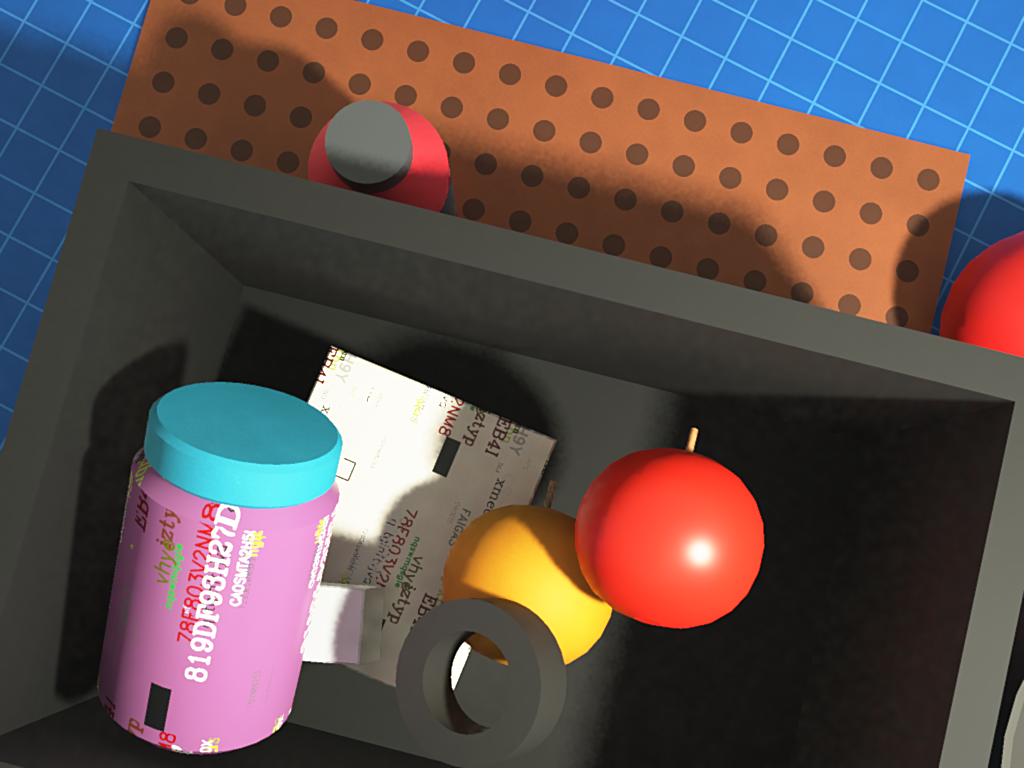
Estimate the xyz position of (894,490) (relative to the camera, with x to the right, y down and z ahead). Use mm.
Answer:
(143, 40, 476)

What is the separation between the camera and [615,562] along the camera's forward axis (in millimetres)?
392

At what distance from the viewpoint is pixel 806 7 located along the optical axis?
56.9cm

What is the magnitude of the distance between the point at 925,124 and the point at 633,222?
0.451ft

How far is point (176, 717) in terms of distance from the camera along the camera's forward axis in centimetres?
39.6

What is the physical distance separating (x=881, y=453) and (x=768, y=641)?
93mm

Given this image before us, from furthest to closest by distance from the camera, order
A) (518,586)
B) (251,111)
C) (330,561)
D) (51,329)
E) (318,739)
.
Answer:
(251,111)
(318,739)
(330,561)
(518,586)
(51,329)

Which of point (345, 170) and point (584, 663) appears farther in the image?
point (584, 663)

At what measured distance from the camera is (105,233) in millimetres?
382

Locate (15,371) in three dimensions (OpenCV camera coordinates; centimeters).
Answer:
(-21.5, -0.5, 55.1)

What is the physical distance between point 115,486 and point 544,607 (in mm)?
156

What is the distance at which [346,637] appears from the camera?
0.445 metres

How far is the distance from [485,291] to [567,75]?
0.184 m

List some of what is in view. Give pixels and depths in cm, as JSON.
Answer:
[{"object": "cube", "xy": [346, 624], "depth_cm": 44.5}]

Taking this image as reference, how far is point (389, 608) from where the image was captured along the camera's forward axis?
47.5 cm

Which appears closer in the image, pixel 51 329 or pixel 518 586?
pixel 51 329

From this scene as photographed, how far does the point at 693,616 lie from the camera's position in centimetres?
39.6

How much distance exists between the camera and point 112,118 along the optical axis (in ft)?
1.848
